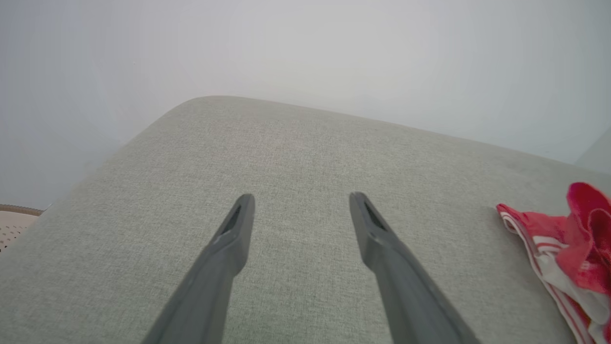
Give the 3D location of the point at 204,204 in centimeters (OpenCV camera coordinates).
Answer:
(-9.5, 3.0, 22.6)

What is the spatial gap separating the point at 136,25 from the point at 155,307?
544mm

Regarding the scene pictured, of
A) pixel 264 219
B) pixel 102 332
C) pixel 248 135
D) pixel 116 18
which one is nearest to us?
pixel 102 332

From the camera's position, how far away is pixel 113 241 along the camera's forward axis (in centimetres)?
19.1

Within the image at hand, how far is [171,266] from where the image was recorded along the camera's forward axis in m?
0.181

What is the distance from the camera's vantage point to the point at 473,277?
7.93 inches

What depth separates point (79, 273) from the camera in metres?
0.169

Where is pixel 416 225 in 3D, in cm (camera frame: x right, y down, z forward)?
(10.7, 5.2, 23.5)

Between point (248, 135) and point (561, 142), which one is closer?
point (248, 135)

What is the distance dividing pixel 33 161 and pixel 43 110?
186 mm

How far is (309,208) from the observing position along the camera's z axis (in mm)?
235

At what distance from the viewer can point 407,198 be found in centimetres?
26.1

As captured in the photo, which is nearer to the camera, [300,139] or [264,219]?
[264,219]

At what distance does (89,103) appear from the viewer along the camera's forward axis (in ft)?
1.833

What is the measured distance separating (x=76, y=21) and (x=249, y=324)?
663mm

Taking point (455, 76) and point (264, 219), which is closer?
point (264, 219)

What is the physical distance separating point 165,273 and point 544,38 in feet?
2.289

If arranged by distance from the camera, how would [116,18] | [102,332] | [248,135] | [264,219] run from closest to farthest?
[102,332], [264,219], [248,135], [116,18]

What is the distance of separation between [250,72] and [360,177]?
37.2cm

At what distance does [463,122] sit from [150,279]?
0.640 meters

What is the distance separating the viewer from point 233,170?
266 mm

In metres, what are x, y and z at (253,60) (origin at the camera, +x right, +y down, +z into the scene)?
(-0.110, -0.237, 0.498)

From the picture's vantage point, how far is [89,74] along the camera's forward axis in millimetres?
516
